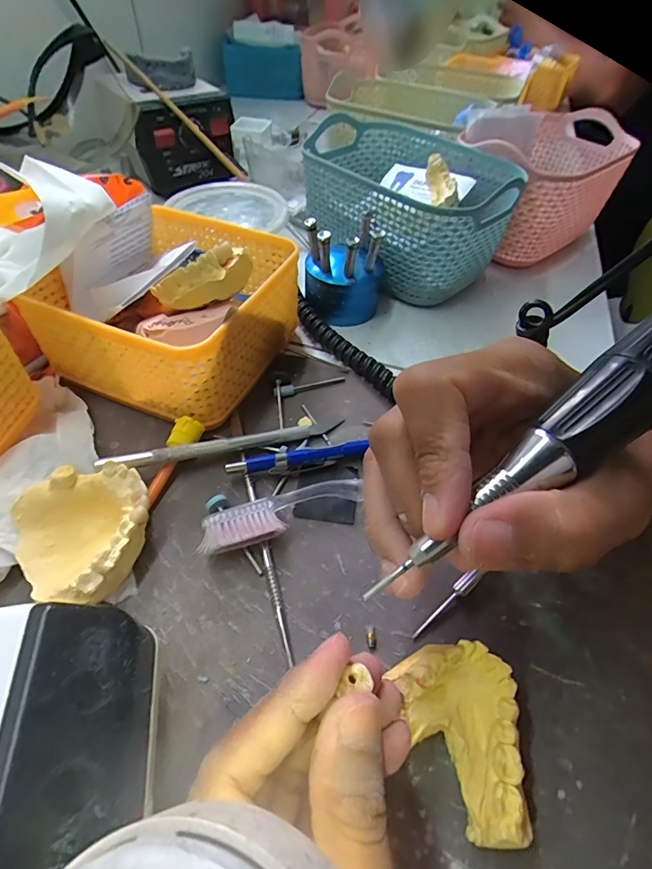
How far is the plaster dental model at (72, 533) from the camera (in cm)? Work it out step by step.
Opposite edges: (71, 466), (71, 603)
Physical size ≈ 6.5 cm
Size in pixels = 603 − 466 = 137 px
Focal length ≈ 430 px
Distance = focal length × physical size / size in pixels = 430 × 6.5 / 137 = 20.4 cm
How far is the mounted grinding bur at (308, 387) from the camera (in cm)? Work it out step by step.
Opposite edges: (279, 391), (344, 382)
Physical size ≈ 4.3 cm
Size in pixels = √((344 − 279)² + (391 − 382)²) = 66 px
Distance = focal length × physical size / size in pixels = 430 × 4.3 / 66 = 28.0 cm
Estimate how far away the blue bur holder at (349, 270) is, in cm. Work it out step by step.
Opposite edges: (363, 216), (363, 323)
Physical size ≈ 8.1 cm
Size in pixels = 323 − 216 = 107 px
Distance = focal length × physical size / size in pixels = 430 × 8.1 / 107 = 32.6 cm
